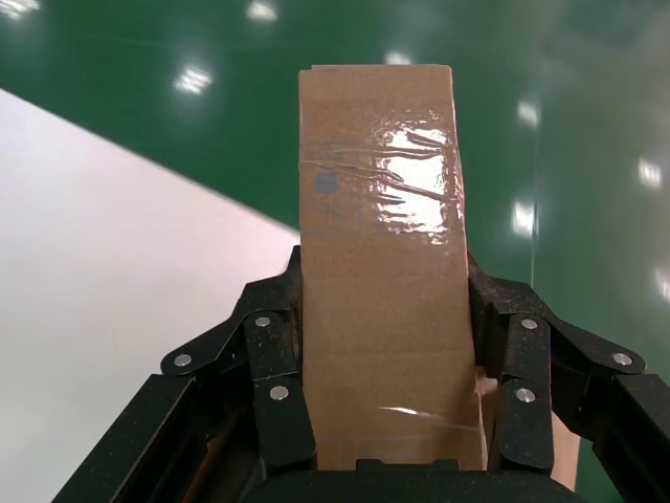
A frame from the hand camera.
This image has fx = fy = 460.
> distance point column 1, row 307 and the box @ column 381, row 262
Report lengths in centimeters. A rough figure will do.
approximately 64 centimeters
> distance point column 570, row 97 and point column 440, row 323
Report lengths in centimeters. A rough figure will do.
approximately 106 centimeters
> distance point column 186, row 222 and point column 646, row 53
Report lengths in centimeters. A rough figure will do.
approximately 111 centimeters
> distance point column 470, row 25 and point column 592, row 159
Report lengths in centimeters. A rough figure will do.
approximately 43 centimeters
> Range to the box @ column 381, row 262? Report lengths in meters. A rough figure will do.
approximately 0.14 meters
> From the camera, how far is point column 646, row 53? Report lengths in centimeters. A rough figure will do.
approximately 105 centimeters
